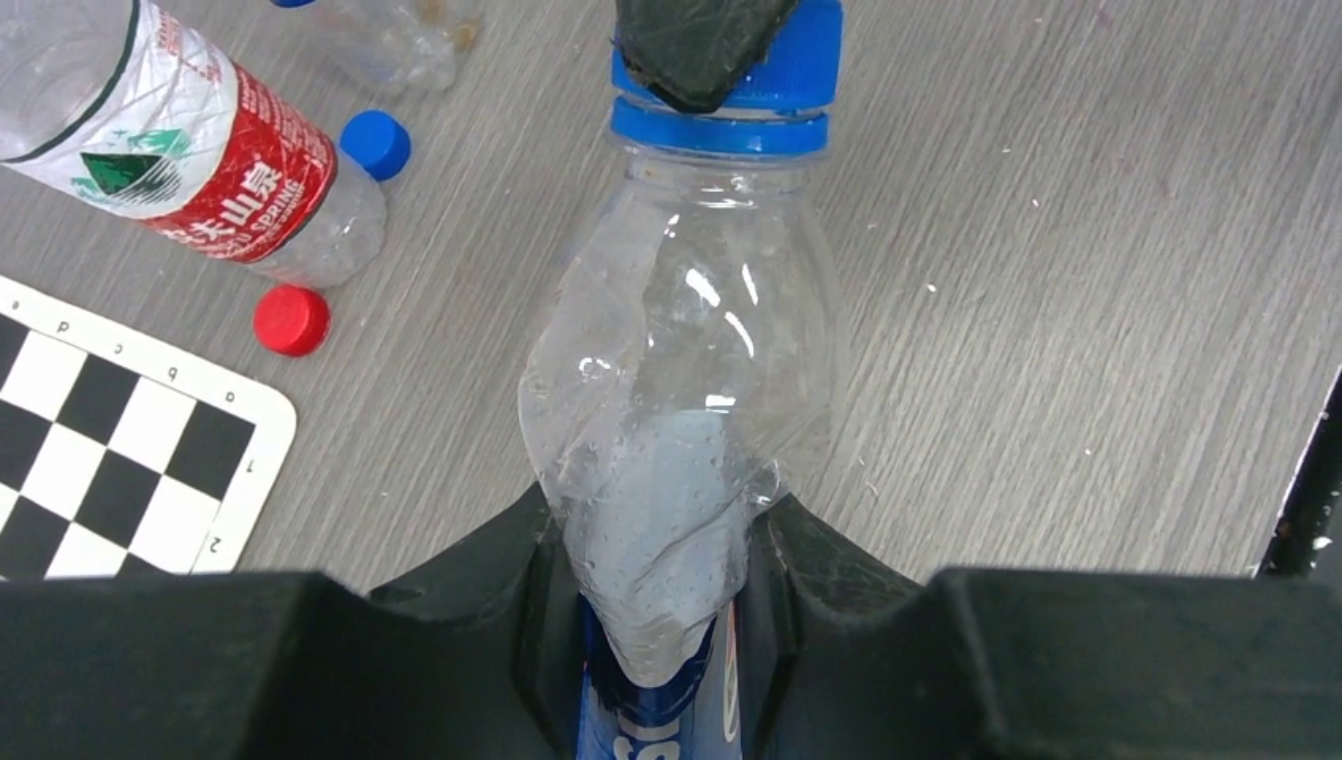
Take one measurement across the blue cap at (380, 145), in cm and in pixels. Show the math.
Real span ≈ 3.1 cm
Edges: (351, 119), (403, 165)
Span in the image = √((403 - 351)² + (165 - 119)²) = 69 px
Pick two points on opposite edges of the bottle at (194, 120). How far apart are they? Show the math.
Real span ≈ 6.2 cm
Edges: (148, 226), (223, 55)
Span in the image = √((223 - 148)² + (226 - 55)²) = 187 px
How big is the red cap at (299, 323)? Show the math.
Real span ≈ 3.2 cm
Edges: (257, 309), (326, 332)
Span in the image = √((326 - 257)² + (332 - 309)²) = 73 px
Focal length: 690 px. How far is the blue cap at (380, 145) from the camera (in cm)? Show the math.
Distance = focal length × real span / span in the image = 690 × 3.1 / 69 = 31.0 cm
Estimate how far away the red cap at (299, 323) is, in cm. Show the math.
Distance = focal length × real span / span in the image = 690 × 3.2 / 73 = 30.2 cm
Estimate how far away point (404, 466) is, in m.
0.29
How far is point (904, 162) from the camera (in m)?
0.27
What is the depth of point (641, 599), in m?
0.10
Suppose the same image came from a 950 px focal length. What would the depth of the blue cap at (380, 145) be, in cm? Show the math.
Distance = focal length × real span / span in the image = 950 × 3.1 / 69 = 42.7 cm
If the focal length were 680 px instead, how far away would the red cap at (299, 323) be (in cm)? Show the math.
Distance = focal length × real span / span in the image = 680 × 3.2 / 73 = 29.8 cm
